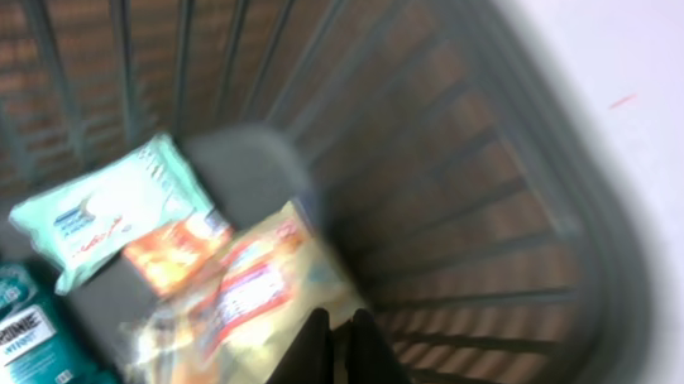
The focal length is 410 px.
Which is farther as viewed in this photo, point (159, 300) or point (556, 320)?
point (159, 300)

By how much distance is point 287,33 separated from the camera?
29.8cm

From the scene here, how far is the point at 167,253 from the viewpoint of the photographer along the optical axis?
1.042 feet

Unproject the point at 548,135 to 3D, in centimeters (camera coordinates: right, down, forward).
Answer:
(11.5, -3.1, 22.9)

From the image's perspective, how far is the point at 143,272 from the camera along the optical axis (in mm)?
313

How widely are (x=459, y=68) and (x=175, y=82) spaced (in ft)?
0.624

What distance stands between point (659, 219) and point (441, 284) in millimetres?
356

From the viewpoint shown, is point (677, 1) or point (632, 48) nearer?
point (677, 1)

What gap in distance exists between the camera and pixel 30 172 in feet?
0.936

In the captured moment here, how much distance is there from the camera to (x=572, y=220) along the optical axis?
23.4 cm

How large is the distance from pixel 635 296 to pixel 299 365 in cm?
20.7

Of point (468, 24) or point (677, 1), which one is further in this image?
point (677, 1)

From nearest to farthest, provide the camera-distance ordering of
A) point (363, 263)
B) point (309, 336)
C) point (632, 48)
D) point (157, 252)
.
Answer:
point (309, 336), point (157, 252), point (363, 263), point (632, 48)

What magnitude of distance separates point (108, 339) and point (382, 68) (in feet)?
0.947

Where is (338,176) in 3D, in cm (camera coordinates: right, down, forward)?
(-0.4, -1.5, 39.0)

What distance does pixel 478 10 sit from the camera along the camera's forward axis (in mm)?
232

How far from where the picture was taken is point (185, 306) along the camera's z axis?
11.95 inches

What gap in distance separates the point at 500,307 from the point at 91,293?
0.983 ft

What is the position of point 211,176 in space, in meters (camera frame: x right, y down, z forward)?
(-0.122, -0.015, 0.383)

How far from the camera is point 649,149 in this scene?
0.482 m

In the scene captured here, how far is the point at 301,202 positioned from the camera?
417 millimetres

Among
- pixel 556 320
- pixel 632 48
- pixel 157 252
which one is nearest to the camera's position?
pixel 556 320

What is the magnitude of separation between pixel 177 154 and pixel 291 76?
11.5cm
